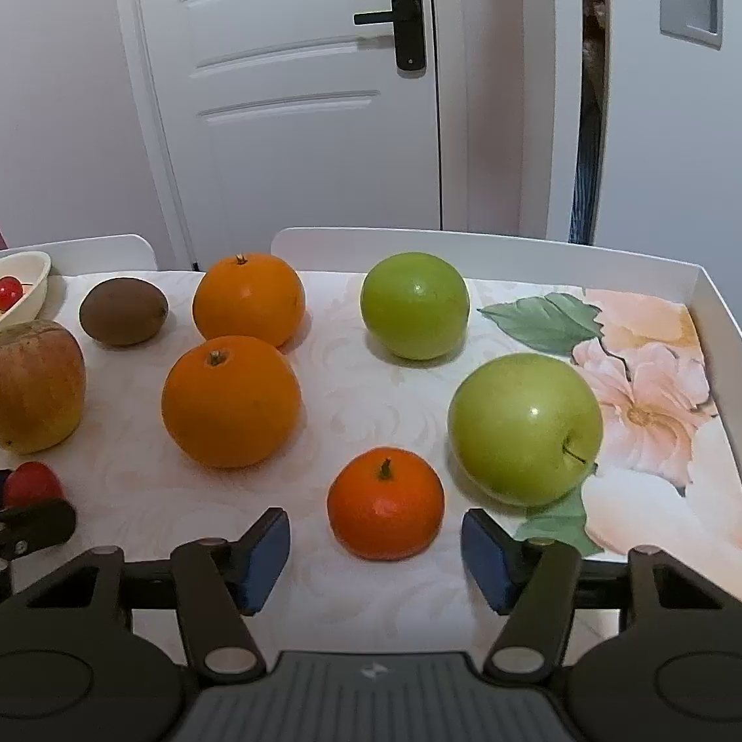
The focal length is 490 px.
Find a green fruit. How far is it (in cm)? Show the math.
Location: (415, 297)
Endpoints: (360, 306), (468, 306)
Size in pixels = 468 - 360 = 108 px
Actual size: about 5.1 cm
Depth = focal length * actual size / size in pixels = 490 * 5.1 / 108 = 23.1 cm
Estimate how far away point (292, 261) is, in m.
0.305
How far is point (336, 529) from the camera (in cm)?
15.8
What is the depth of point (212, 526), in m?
0.176
